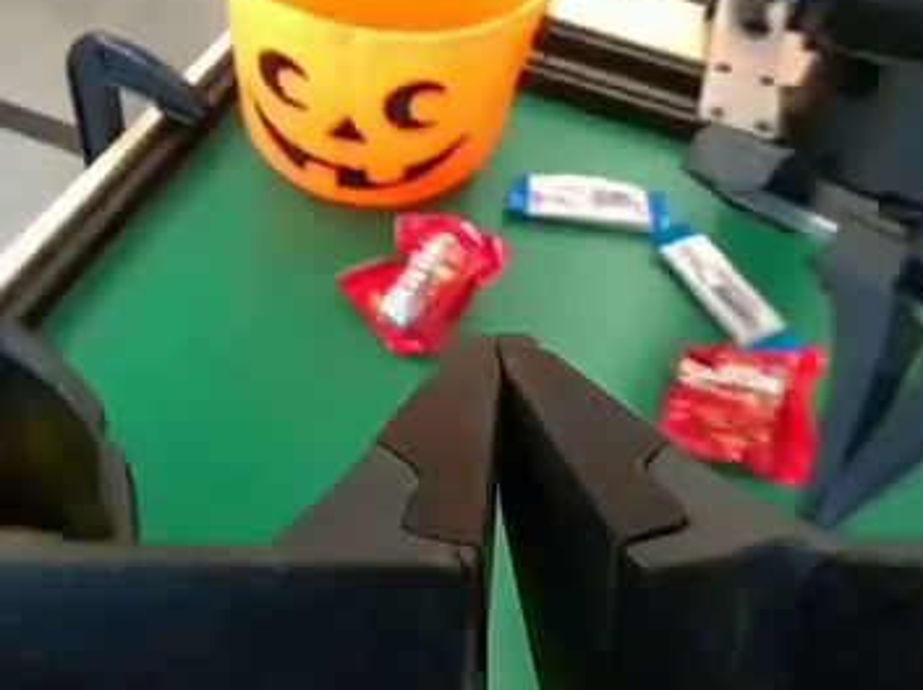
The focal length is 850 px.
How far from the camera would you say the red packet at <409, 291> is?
0.421 metres
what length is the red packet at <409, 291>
0.074 metres
